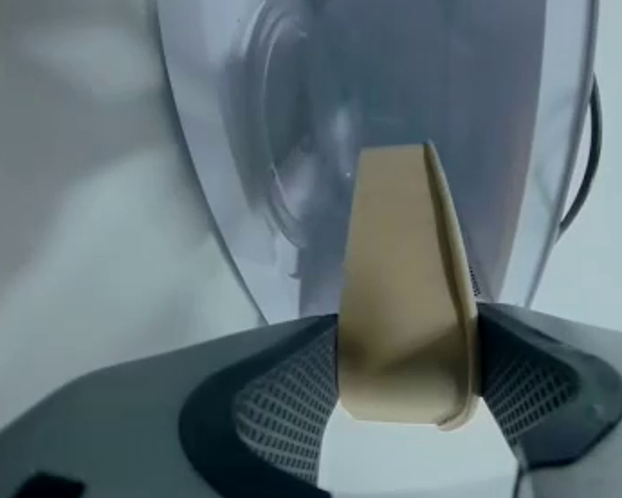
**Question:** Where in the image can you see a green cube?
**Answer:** I can't tell, because I don't see any green cube.

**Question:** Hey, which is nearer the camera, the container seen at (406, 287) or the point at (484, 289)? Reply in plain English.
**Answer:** The container seen at (406, 287).

